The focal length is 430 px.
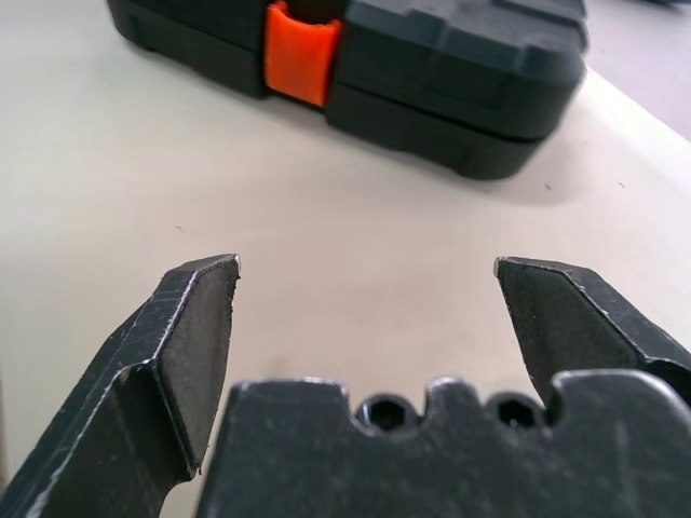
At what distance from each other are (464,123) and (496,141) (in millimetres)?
16

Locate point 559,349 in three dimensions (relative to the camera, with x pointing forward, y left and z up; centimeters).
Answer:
(7.8, -4.0, -1.6)

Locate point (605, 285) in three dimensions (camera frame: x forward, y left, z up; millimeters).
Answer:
(72, -45, -4)

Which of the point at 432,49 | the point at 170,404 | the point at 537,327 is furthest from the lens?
the point at 432,49

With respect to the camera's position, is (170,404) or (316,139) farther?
(316,139)

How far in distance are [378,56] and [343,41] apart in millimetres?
16

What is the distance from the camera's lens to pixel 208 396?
75 mm

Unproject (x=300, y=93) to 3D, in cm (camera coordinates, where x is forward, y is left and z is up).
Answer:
(20.6, 2.0, 8.1)

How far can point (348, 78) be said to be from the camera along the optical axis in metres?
0.19

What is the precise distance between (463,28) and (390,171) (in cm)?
6.7

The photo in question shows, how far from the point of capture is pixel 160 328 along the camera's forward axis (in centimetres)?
6.3

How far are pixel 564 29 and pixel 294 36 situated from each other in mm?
121

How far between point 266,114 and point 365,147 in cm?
5.4

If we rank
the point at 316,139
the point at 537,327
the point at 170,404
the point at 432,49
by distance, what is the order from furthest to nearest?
the point at 316,139 → the point at 432,49 → the point at 537,327 → the point at 170,404

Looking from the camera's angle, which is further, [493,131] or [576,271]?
[493,131]

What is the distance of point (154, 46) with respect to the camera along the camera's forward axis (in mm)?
224

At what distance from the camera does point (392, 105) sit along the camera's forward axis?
19.3cm

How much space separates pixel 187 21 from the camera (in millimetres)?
202

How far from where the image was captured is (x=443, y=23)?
0.561 ft

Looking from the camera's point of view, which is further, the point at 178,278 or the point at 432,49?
the point at 432,49

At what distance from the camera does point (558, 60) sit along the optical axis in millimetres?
170

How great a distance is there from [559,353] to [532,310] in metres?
0.01

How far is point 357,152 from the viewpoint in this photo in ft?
0.69
